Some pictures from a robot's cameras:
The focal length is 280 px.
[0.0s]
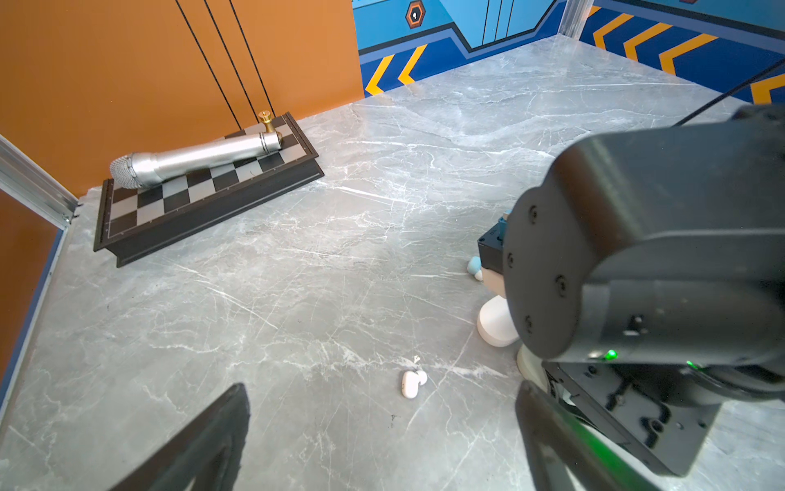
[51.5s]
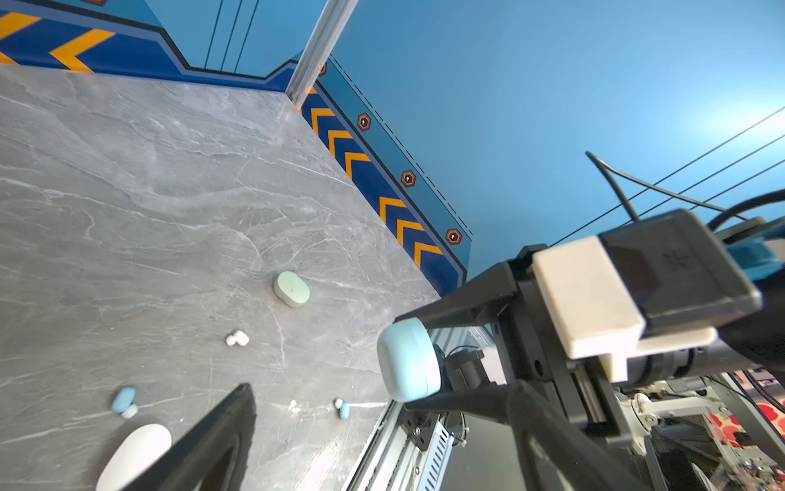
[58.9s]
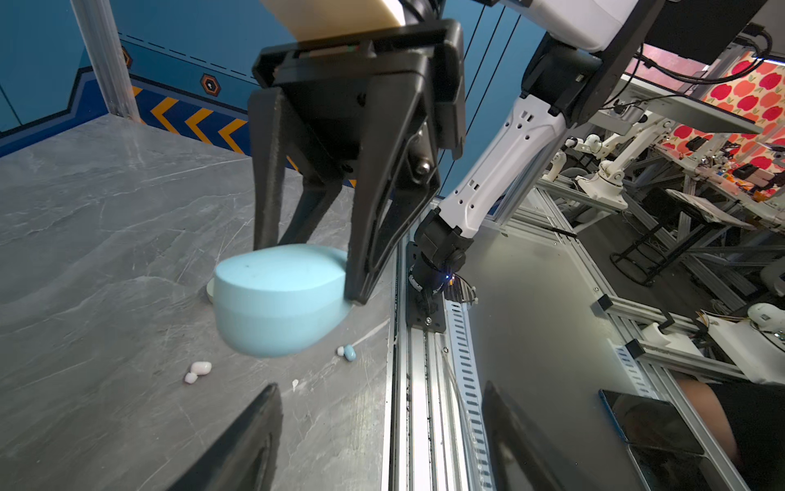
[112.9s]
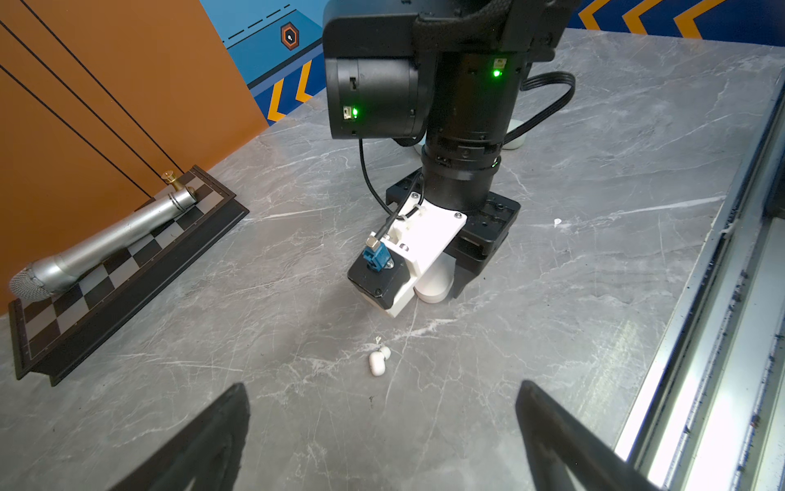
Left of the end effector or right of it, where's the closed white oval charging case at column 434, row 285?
right
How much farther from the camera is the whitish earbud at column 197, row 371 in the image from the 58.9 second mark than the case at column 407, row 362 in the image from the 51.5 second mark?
17.8cm
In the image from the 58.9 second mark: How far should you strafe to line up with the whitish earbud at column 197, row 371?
left 22.0cm
